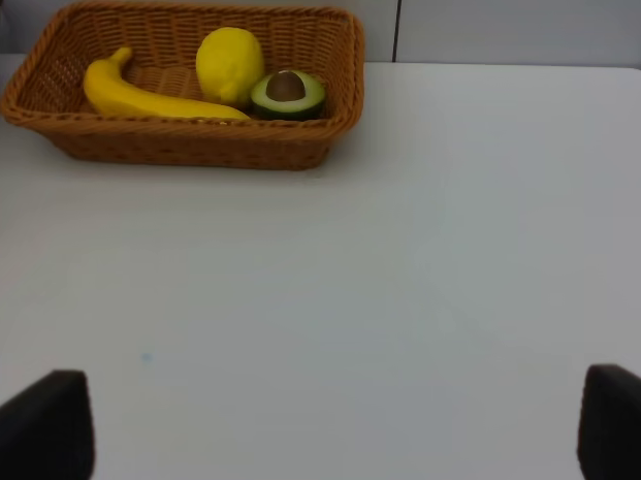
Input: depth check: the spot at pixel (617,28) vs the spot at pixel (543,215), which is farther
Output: The spot at pixel (617,28)
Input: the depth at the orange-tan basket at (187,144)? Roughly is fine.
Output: 51 cm
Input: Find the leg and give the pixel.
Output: No leg visible
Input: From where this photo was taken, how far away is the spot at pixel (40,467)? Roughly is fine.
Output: 10 cm
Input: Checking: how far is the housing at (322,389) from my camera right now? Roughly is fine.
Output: Not in view
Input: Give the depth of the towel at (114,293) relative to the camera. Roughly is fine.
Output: No towel in this image
